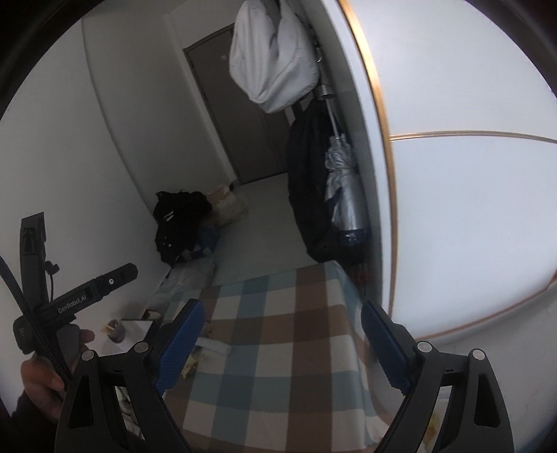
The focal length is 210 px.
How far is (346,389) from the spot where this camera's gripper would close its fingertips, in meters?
0.224

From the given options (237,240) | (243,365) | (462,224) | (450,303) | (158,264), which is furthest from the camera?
(237,240)

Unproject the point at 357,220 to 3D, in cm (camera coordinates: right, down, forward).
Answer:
(14.4, -4.3, 40.2)

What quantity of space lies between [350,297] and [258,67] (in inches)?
20.83

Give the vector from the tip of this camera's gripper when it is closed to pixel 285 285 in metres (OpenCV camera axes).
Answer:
(0.004, 0.055, 0.323)

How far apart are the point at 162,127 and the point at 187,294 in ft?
5.539

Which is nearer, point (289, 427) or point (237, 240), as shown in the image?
point (289, 427)

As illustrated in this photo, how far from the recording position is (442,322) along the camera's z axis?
433 mm

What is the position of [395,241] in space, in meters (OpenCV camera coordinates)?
(0.174, -0.002, 0.302)

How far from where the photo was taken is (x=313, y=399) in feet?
0.813

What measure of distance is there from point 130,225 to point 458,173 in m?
1.521

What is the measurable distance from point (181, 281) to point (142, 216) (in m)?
0.545

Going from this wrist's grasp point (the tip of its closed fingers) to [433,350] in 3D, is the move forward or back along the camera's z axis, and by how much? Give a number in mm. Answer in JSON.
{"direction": "back", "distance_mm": 67}

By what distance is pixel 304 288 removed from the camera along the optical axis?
1.406ft

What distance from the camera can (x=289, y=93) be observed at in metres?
0.344

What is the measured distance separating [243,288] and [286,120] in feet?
7.222

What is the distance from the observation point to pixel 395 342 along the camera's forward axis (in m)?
0.073

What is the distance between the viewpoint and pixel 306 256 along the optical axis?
3.864ft

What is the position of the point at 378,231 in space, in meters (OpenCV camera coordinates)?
(0.152, -0.018, 0.321)

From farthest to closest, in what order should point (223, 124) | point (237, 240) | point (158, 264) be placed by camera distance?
point (223, 124) → point (237, 240) → point (158, 264)

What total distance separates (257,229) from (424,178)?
1417 mm

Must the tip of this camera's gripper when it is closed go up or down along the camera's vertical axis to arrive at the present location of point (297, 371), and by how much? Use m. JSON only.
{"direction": "down", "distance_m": 0.167}

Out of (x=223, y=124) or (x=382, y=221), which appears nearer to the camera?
(x=382, y=221)

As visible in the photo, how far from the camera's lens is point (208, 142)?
219.7 cm

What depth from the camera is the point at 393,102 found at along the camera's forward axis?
18.8 centimetres

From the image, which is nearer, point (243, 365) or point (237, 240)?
point (243, 365)

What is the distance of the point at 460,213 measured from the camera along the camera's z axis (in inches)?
9.96
